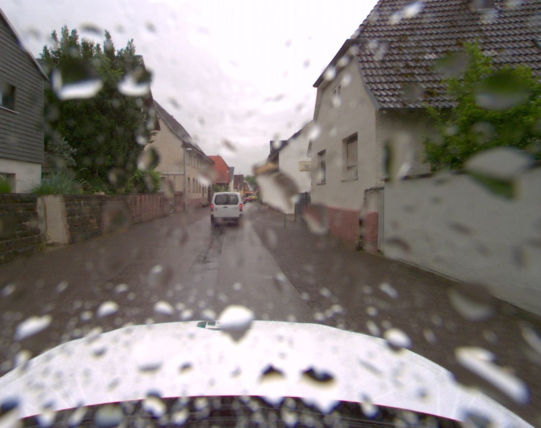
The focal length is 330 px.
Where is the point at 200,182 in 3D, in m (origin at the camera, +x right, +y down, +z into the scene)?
(-9.56, -4.22, 42.57)

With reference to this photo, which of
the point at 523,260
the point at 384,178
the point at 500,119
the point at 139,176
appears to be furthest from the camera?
the point at 139,176

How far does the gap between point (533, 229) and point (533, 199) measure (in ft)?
1.18

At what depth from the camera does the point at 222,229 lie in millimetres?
17767

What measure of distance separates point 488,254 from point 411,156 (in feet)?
13.3

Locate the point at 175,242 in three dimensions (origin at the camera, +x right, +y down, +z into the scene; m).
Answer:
(-3.16, 0.93, 10.38)

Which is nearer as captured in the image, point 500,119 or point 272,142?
point 500,119

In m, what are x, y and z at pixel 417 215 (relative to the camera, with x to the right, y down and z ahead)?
(2.80, 0.01, 7.01)

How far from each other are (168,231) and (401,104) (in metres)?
9.73

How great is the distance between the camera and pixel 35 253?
691 cm

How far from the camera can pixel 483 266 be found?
5355 mm

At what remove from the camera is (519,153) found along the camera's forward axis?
6444 mm

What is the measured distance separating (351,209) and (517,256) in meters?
5.60

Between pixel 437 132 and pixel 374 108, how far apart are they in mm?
1589

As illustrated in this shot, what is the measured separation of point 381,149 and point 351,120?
7.16 feet

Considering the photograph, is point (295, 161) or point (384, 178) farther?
point (295, 161)

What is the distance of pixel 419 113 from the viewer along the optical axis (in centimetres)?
872

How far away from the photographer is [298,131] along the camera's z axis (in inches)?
1075

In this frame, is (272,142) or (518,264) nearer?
(518,264)

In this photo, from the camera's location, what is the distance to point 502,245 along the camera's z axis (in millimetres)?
5000

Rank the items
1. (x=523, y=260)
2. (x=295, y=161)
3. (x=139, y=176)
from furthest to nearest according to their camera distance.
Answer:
(x=295, y=161) → (x=139, y=176) → (x=523, y=260)

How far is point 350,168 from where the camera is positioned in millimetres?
11350

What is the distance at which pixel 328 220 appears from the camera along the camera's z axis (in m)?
12.8
